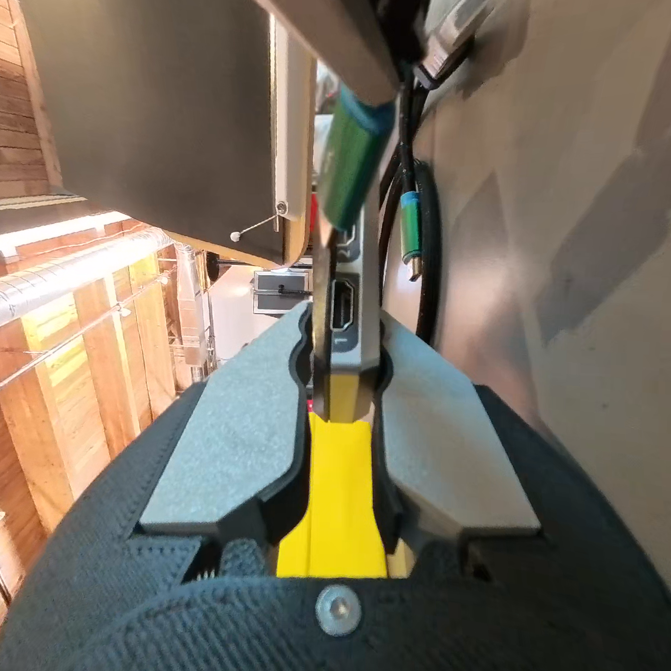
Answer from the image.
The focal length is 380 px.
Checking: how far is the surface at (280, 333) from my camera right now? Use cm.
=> The camera is separated from the surface at (280, 333) by 11.4cm.
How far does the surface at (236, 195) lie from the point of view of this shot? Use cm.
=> The surface at (236, 195) sits 40.9cm from the camera.
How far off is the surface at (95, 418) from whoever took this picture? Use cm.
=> The surface at (95, 418) lies at roughly 468.0cm from the camera.
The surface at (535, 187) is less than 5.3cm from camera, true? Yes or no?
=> no
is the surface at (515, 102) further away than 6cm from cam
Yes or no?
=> yes
